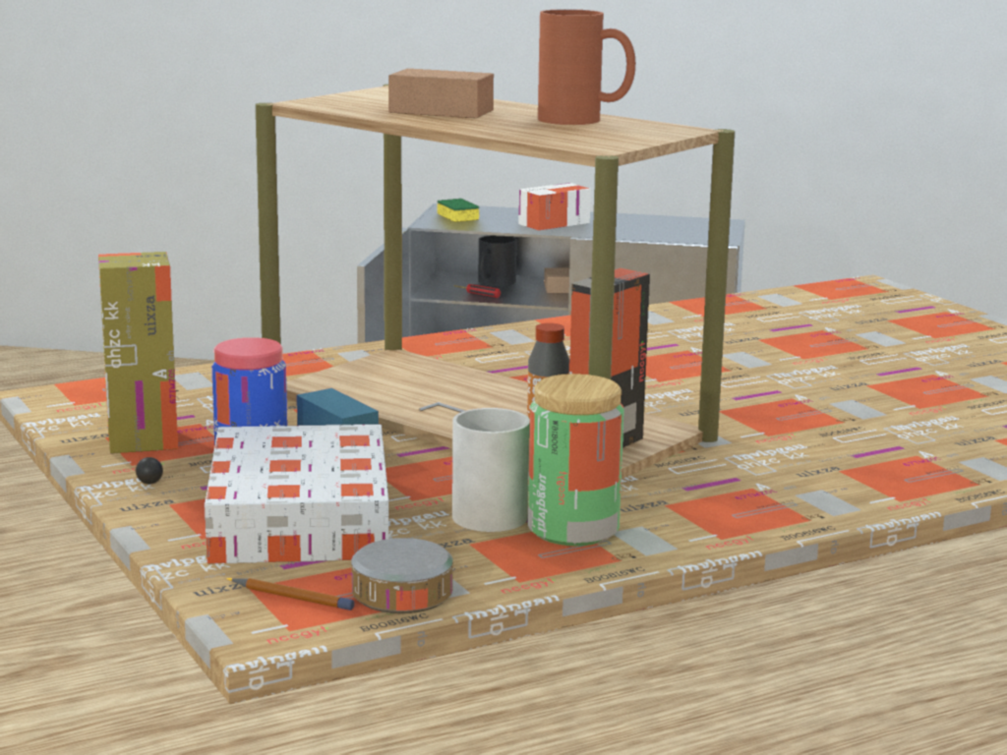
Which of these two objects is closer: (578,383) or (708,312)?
(578,383)

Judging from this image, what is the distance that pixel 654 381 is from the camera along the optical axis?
204.7 centimetres

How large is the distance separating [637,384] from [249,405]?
39.6 centimetres

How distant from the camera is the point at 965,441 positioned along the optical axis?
6.110ft

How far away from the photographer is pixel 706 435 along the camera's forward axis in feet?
6.055

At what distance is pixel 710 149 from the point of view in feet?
15.127

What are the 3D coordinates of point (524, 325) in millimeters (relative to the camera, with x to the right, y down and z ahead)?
(27, -67, 2267)

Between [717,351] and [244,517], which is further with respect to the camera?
[717,351]

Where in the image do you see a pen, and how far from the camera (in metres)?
(295,593), 1.455 metres

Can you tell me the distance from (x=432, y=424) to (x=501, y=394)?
0.418 feet

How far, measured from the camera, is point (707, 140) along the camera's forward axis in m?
1.737

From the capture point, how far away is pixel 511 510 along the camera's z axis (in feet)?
5.269

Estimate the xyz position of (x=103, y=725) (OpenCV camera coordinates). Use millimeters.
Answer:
(-688, 600, 3000)

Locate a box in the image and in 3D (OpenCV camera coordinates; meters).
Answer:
(295,493), at (-0.183, 0.103, 1.536)

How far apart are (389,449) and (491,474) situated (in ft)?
0.811

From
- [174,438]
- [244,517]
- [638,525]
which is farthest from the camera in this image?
[174,438]

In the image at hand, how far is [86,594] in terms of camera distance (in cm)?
350.8

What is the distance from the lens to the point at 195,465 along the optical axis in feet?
5.769

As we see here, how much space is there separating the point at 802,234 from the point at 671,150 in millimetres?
3016
